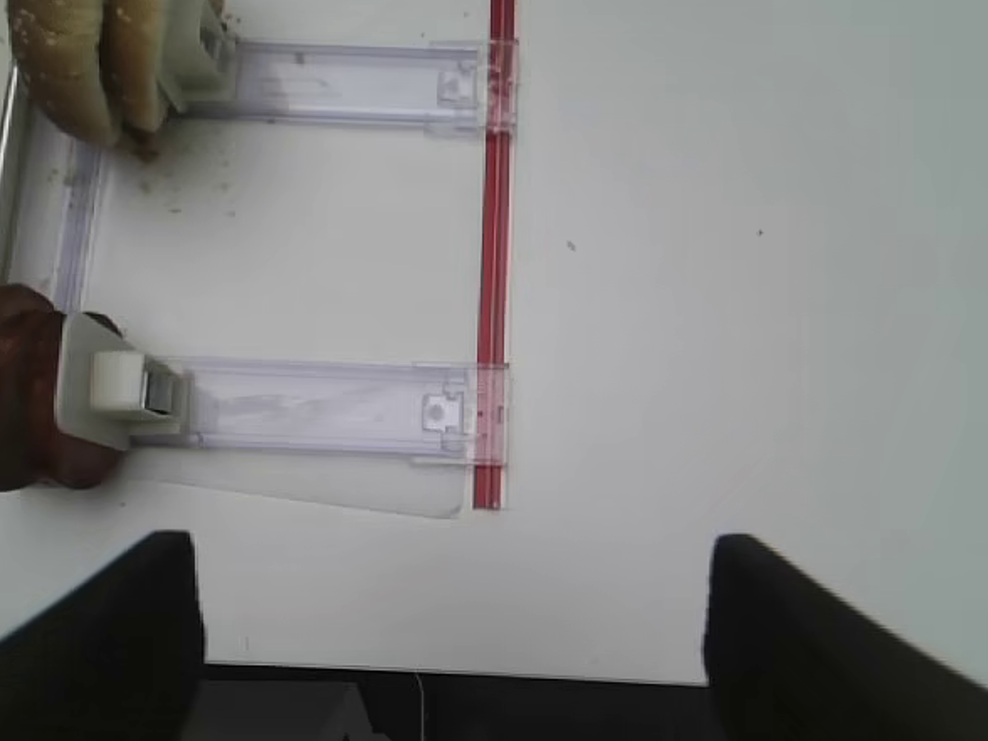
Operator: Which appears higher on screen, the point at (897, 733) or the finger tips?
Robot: the finger tips
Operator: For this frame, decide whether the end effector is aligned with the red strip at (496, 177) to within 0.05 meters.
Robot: yes
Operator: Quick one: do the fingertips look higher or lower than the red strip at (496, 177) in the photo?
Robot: lower
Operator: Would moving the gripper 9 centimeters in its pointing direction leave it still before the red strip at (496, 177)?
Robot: yes
